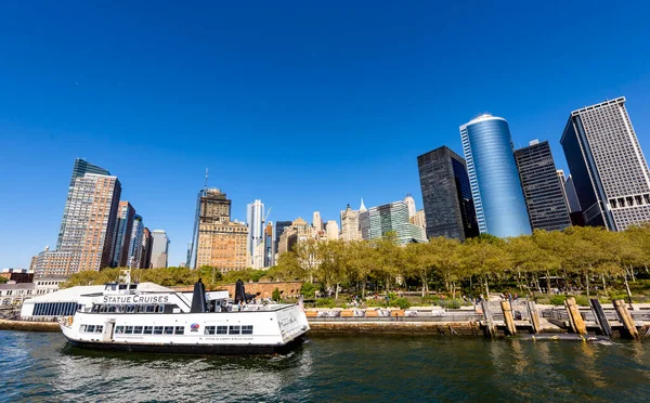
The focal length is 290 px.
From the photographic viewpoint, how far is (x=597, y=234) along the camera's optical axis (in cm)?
7231

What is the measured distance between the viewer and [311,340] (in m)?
38.5

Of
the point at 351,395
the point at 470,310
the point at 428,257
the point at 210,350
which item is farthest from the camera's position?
the point at 428,257

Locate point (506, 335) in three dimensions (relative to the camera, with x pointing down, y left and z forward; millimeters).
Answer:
(16142, -21893, 35500)

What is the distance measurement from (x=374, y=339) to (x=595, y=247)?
50.2 meters

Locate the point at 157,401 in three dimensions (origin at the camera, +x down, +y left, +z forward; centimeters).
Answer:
(1457, 1220, 2145)

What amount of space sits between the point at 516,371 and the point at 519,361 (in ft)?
9.33

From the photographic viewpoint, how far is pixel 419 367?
25875mm

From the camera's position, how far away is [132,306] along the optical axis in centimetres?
3647

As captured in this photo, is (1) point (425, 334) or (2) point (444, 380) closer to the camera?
(2) point (444, 380)

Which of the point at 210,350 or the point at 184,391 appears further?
the point at 210,350

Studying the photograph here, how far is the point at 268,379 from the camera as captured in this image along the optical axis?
25297 mm

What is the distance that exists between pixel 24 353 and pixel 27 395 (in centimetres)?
1879

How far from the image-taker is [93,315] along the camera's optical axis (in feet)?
120

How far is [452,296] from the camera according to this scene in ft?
209

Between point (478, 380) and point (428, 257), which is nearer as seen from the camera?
point (478, 380)

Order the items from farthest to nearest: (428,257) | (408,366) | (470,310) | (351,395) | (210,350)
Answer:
(428,257)
(470,310)
(210,350)
(408,366)
(351,395)

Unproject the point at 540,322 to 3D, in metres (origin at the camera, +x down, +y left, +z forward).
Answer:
(15.68, -27.91, 38.19)

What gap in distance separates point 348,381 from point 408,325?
18693 mm

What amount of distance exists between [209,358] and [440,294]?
2140 inches

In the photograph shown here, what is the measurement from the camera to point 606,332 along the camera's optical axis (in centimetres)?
3262

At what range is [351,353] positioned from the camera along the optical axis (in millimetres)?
31391

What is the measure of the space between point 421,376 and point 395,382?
8.45ft
